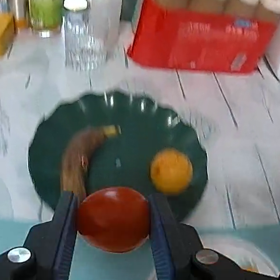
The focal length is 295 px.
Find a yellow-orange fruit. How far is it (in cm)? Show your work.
Pixel: (171, 171)
Opposite edges: (171, 148), (171, 195)
Span in pixels = 195 - 148 = 47 px
Real span ≈ 6.0 cm
Depth = focal length * real span / span in pixels = 295 * 6.0 / 47 = 37.7 cm
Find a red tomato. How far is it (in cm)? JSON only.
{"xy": [113, 219], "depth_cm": 11.2}
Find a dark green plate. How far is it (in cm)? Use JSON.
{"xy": [139, 152], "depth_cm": 42.0}
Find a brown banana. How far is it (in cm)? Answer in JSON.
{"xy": [79, 159], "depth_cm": 36.2}
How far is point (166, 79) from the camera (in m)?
0.549
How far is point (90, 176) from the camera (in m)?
0.387
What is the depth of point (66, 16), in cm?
59.0
